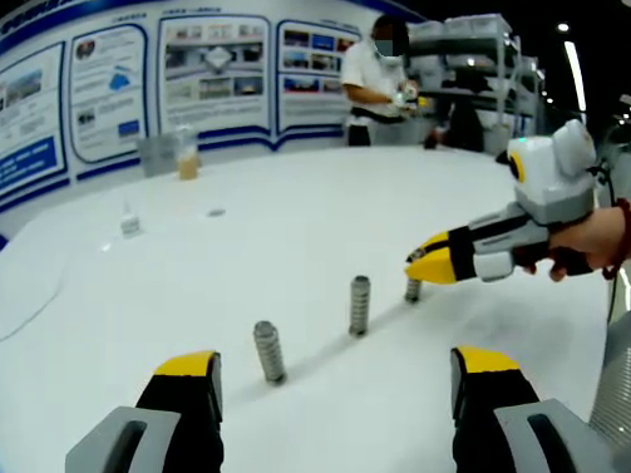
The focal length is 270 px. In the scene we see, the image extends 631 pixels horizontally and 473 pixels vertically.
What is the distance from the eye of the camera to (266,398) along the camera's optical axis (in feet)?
0.534

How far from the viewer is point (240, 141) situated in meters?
2.118

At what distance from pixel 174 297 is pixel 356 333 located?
0.198m

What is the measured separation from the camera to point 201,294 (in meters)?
0.273

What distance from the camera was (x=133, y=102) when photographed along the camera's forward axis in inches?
58.39

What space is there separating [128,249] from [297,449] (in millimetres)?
396

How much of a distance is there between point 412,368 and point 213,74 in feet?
7.460

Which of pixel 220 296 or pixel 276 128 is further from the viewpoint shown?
pixel 276 128

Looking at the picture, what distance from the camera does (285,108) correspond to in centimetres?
219.9

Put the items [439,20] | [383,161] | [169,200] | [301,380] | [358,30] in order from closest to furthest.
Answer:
[301,380] < [169,200] < [383,161] < [358,30] < [439,20]

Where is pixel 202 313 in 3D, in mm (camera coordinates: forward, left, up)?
(245, 115, -77)

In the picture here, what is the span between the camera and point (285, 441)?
0.434ft

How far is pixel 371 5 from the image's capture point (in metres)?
2.106

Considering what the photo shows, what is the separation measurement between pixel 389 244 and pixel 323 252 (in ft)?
0.316

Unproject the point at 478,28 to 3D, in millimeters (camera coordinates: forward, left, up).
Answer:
(1459, -1401, 1830)

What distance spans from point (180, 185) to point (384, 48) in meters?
1.363

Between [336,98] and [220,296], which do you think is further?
[336,98]

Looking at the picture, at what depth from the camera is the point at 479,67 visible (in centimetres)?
258.9

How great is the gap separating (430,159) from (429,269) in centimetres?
99.6

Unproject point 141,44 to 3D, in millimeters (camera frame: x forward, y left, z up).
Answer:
(1294, 1364, 1429)

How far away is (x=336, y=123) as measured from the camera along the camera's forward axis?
2.546 m

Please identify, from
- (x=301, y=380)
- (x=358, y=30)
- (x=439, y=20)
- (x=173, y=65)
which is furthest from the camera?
(x=439, y=20)
